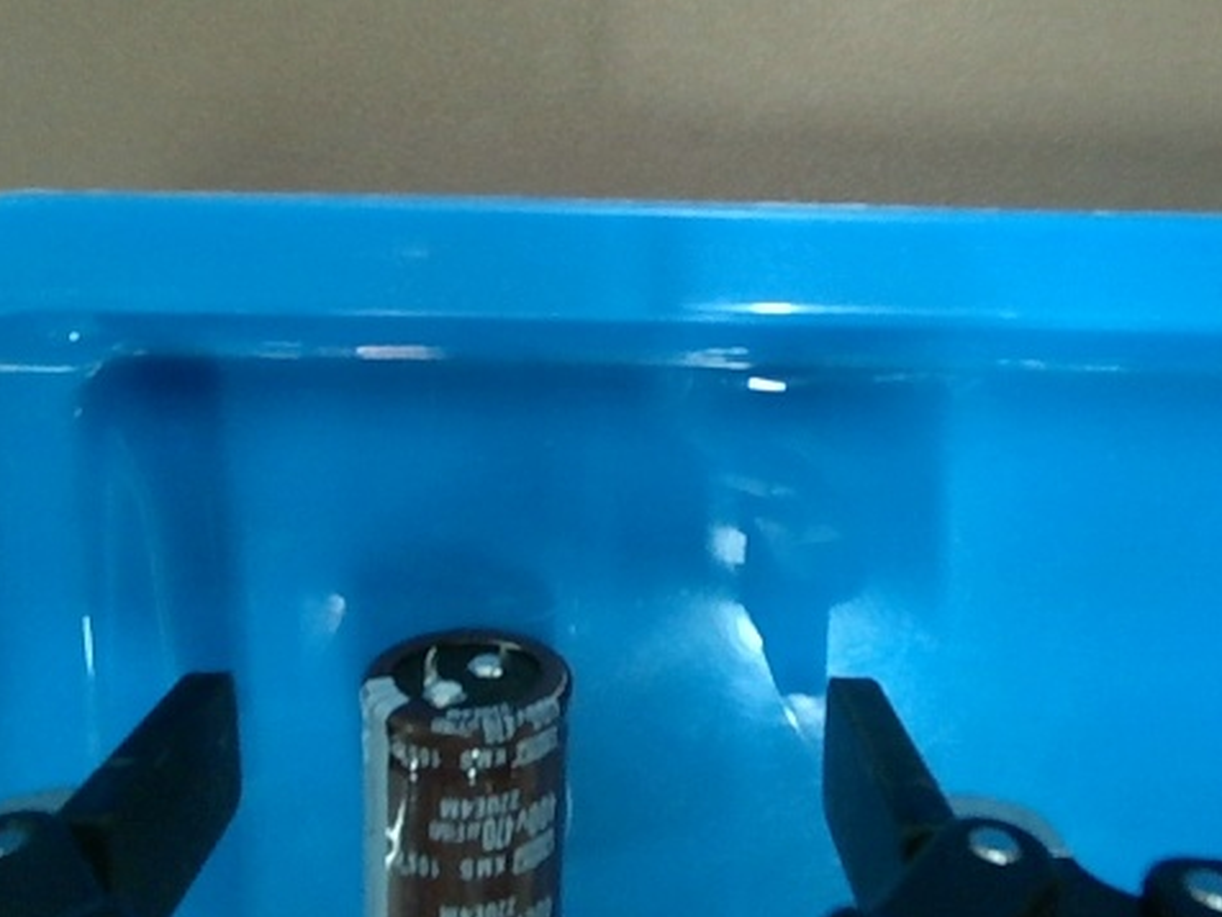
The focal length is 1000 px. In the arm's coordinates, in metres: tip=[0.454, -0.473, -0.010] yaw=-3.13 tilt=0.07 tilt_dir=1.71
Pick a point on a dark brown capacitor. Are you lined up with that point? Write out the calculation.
Dark brown capacitor: at (468, 800)
Going straight down, the gripper lands at: (531, 734)
Offset right in the picture ≈ -0.007 m
Offset up in the picture ≈ 0.008 m, after correcting for the viewing angle (in raw pixels, the point is below the landing spot)
Picture right, in the arm's axes = (cos(yaw), sin(yaw)) = (cos(-3.13), sin(-3.13)) = (-1.000, -0.012)
Picture up, in the arm's axes = (-sin(yaw), cos(yaw)) = (0.012, -1.000)
Move = offset right * picture right + offset up * picture up = -0.007 * (-1.000, -0.012) + 0.008 * (0.012, -1.000) = (0.007, -0.008) m
New position = tip + move = (0.454, -0.473) + (0.007, -0.008) = (0.461, -0.481) m
Length of the move = sqrt(0.007^2 + (-0.008)^2) = 0.011 m
Lined up (within 0.02 m)? 0.011 < 0.02, so yes
